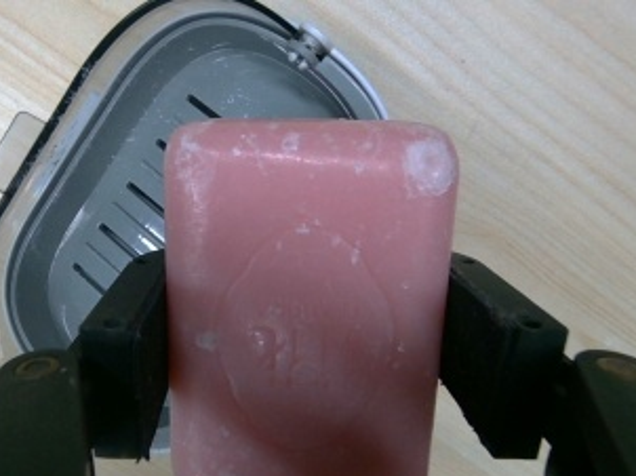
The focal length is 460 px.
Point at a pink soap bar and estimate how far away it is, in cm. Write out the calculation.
Location: (312, 203)
Endpoints: (171, 310), (443, 313)
Size in the image = √((443 - 171)² + (313 - 310)²) = 272 px
True size ≈ 4.6 cm
Distance = focal length × true size / size in the image = 460 × 4.6 / 272 = 7.8 cm
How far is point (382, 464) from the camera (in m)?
0.079
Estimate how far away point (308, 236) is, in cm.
7.3
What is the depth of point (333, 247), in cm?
7.3
